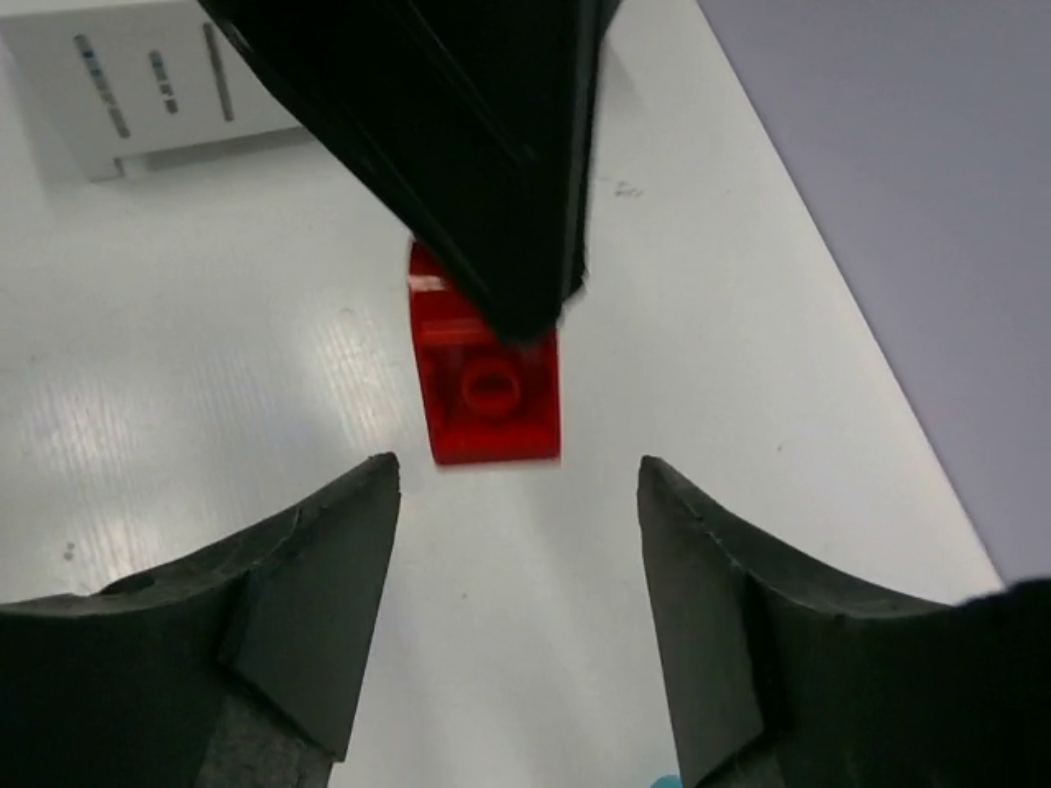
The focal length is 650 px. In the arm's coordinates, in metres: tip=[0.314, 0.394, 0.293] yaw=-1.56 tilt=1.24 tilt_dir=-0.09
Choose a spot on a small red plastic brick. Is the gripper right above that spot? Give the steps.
Small red plastic brick: pixel (483, 394)
Going straight down, the gripper lands at: (409, 565)
Gap right in the picture ~ -0.009 m (measured in the arm's xy plane; from this camera angle, the point appears right of the landing spot)
Gap up in the picture ~ 0.017 m
Picture right, in the arm's axes = (cos(yaw), sin(yaw)) = (cos(-1.56), sin(-1.56)) = (0.011, -1.000)
Picture up, in the arm's axes = (-sin(yaw), cos(yaw)) = (1.000, 0.011)
Move = gap right * picture right + gap up * picture up = -0.009 * (0.011, -1.000) + 0.017 * (1.000, 0.011) = (0.017, 0.009) m
New position = tip + move = (0.314, 0.394) + (0.017, 0.009) = (0.331, 0.403) m
Length of the move = sqrt(0.017**2 + 0.009**2) = 0.019 m
Lined up (within 0.02 m)? 0.019 < 0.02, so yes
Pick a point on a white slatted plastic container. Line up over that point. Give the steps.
White slatted plastic container: pixel (140, 92)
Going straight down, the gripper lands at: (409, 565)
Gap right in the picture ~ -0.182 m
Gap up in the picture ~ 0.255 m
Picture right, in the arm's axes = (cos(yaw), sin(yaw)) = (cos(-1.56), sin(-1.56)) = (0.011, -1.000)
Picture up, in the arm's axes = (-sin(yaw), cos(yaw)) = (1.000, 0.011)
Move = gap right * picture right + gap up * picture up = -0.182 * (0.011, -1.000) + 0.255 * (1.000, 0.011) = (0.253, 0.185) m
New position = tip + move = (0.314, 0.394) + (0.253, 0.185) = (0.567, 0.579) m
Length of the move = sqrt(0.253**2 + 0.185**2) = 0.313 m
Lined up already (within 0.02 m)? 0.313 >= 0.02, so no
